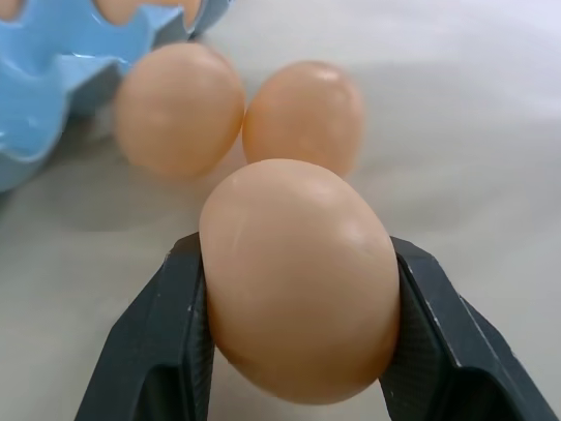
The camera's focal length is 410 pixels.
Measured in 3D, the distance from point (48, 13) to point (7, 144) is 65 millimetres.
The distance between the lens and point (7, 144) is 110 millimetres.
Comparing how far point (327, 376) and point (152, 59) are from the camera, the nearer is point (327, 376).
